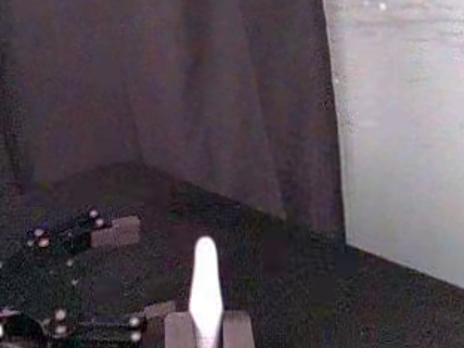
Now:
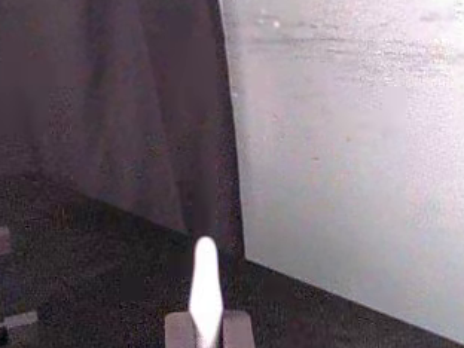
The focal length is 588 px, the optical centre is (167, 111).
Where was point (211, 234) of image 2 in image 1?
[313, 223]
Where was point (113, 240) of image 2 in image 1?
[225, 228]
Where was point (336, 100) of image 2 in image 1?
[450, 84]
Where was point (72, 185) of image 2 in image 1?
[172, 173]
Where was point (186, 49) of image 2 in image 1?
[287, 35]
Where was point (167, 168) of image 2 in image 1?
[266, 156]
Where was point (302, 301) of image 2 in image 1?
[434, 294]
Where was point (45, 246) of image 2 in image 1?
[156, 234]
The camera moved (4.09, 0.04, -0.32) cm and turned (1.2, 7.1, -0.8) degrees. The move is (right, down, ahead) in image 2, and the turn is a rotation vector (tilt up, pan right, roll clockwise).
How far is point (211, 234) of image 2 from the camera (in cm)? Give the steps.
Same point in image 1: (313, 223)
Lens distortion: small
Corrected for the turn = (313, 223) rotated by (-1.2, -7.1, 0.8) degrees = (236, 235)
Shift in x = 236 − 211 = 25 px
Pixels from centre = 236 − 167 = 69 px
Depth = (focal length × move right − pixels from centre × move ahead) / shift = (588 × 4.09 − 69 × (-0.32)) / 25 = (2404.92 − (-22.08)) / 25 = 2427 / 25 = 97.1 cm
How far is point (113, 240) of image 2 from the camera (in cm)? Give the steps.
Same point in image 1: (225, 228)
Lens distortion: small
Corrected for the turn = (225, 228) rotated by (-1.2, -7.1, 0.8) degrees = (150, 241)
Shift in x = 150 − 113 = 37 px
Pixels from centre = 150 − 167 = -17 px
Depth = (focal length × move right − pixels from centre × move ahead) / shift = (588 × 4.09 − (-17) × (-0.32)) / 37 = (2404.92 − 5.44) / 37 = 2399.48 / 37 = 64.9 cm
